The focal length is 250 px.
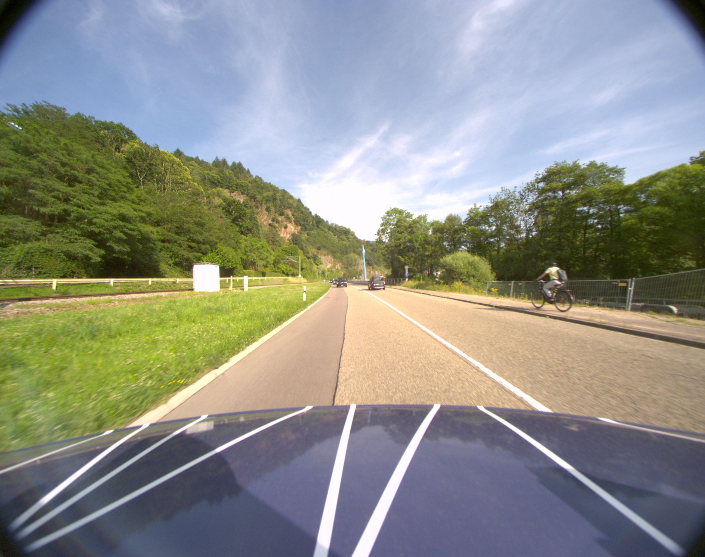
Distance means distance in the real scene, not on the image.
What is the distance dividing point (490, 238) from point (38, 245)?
153ft

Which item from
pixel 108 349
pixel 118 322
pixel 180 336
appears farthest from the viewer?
pixel 118 322

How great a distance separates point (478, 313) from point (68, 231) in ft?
105

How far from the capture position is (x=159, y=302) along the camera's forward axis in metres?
14.7

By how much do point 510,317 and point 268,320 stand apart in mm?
8925

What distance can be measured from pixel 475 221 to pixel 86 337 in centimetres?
4015

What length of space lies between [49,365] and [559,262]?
29.8 metres

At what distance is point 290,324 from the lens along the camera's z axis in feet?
29.8

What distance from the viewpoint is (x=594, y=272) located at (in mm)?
23271

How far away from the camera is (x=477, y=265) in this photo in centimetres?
2345

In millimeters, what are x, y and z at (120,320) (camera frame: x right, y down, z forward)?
(-7431, 1251, 7868)

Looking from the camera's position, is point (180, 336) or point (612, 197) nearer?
point (180, 336)

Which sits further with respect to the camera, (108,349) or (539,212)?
(539,212)

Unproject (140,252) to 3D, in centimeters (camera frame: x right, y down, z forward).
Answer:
(-2435, -324, 2828)

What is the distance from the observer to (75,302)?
12601 millimetres

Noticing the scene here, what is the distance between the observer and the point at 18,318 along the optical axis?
28.2 ft

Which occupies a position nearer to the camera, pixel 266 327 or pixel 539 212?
pixel 266 327

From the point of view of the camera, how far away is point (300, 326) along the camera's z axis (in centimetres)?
905

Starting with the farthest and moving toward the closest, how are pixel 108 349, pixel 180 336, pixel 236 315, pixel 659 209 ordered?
pixel 659 209 → pixel 236 315 → pixel 180 336 → pixel 108 349

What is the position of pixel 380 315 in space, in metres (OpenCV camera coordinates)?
(1.16, 1.52, 10.89)

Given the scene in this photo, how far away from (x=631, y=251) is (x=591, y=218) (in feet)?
14.8

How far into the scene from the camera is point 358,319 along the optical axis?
10254 mm

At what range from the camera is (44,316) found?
366 inches
